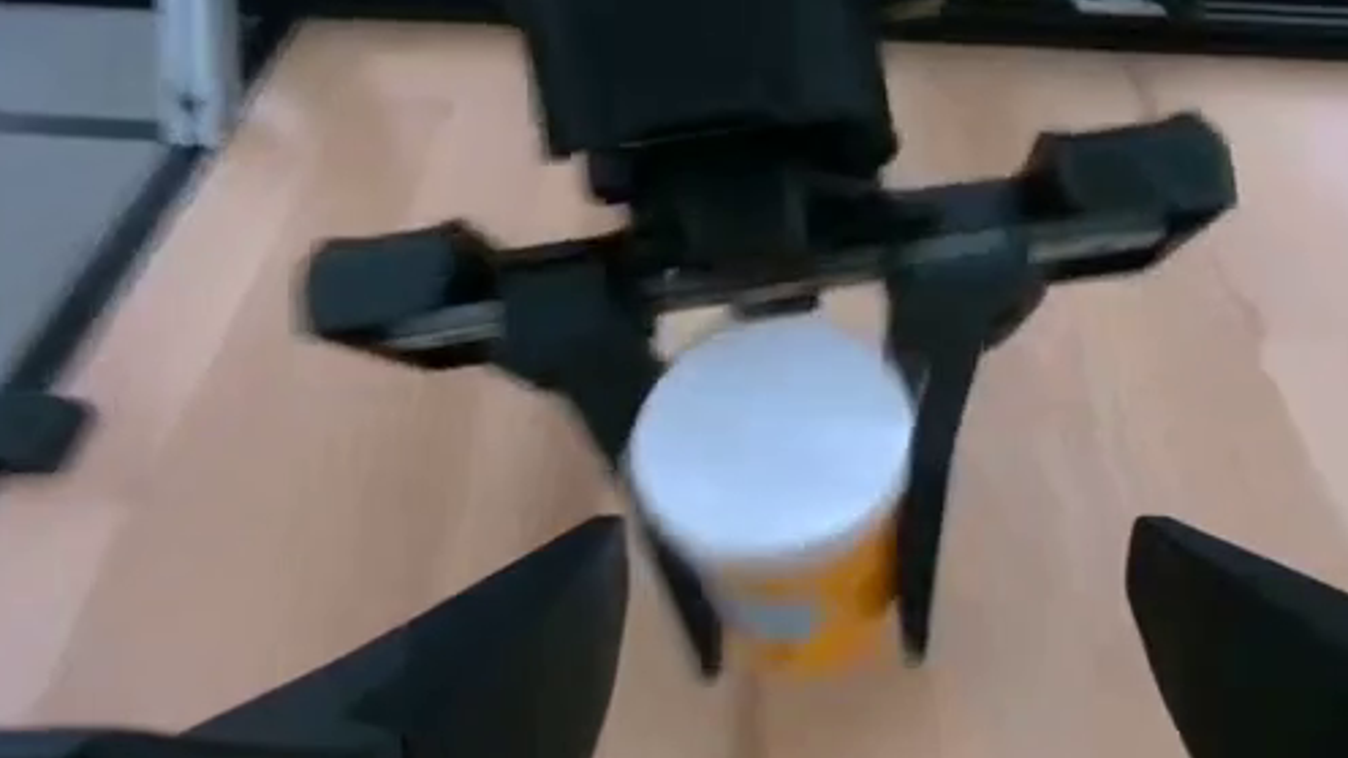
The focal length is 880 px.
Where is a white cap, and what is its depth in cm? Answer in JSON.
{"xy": [767, 463], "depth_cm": 13.6}
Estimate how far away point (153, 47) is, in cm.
41.9
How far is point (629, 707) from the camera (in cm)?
23.3
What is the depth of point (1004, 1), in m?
0.452
